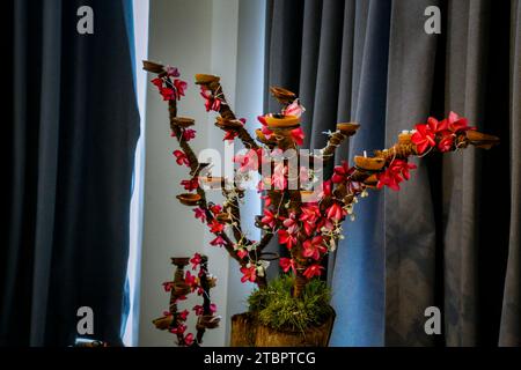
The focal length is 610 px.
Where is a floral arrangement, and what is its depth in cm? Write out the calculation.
Pixel: (293, 186)
Edges: (185, 179), (491, 145)
Apparent size = sqrt((491 - 185)^2 + (179 - 145)^2) = 308 px
Actual size ≈ 81.9 cm
Distance = focal length * actual size / apparent size = 610 * 81.9 / 308 = 162.2 cm
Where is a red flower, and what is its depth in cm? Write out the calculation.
Pixel: (395, 174)
Edges: (378, 186), (410, 163)
Apparent size = sqrt((410 - 378)^2 + (186 - 163)^2) = 39 px
Actual size ≈ 9.9 cm
Distance = focal length * actual size / apparent size = 610 * 9.9 / 39 = 154.8 cm
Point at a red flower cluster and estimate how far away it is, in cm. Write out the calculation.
Pixel: (439, 133)
Edges: (413, 142), (467, 123)
Apparent size = sqrt((467 - 413)^2 + (142 - 123)^2) = 57 px
Actual size ≈ 13.5 cm
Distance = focal length * actual size / apparent size = 610 * 13.5 / 57 = 144.5 cm
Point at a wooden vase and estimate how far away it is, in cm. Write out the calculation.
Pixel: (277, 337)
Edges: (232, 332), (330, 335)
Apparent size = sqrt((330 - 232)^2 + (335 - 332)^2) = 98 px
Actual size ≈ 28.1 cm
Distance = focal length * actual size / apparent size = 610 * 28.1 / 98 = 174.9 cm
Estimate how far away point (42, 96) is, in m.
2.232
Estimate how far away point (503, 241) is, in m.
1.807
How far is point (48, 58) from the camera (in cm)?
223.1
